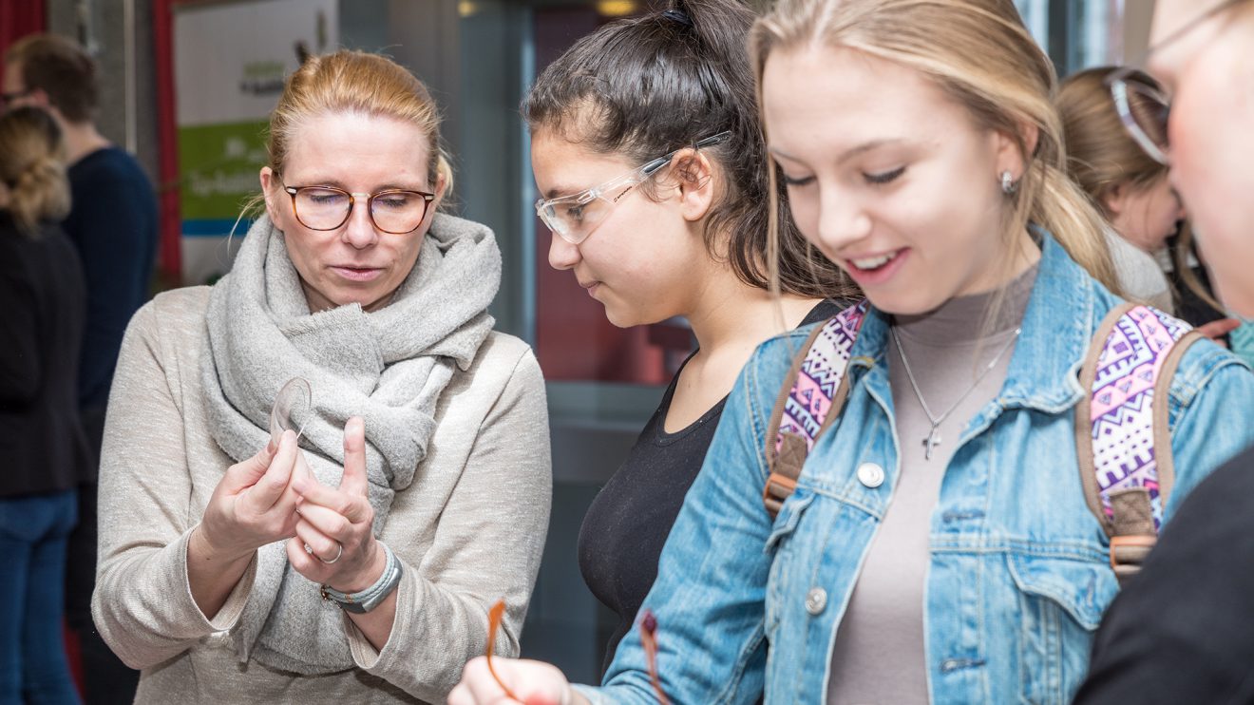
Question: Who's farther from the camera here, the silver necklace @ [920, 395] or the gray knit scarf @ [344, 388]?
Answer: Out of the silver necklace @ [920, 395] and the gray knit scarf @ [344, 388], the one further from the camera is the gray knit scarf.

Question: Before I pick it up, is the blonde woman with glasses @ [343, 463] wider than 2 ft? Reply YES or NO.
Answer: NO

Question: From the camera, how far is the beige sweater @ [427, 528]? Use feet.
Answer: The distance from the camera to the beige sweater @ [427, 528] is 5.7 ft.

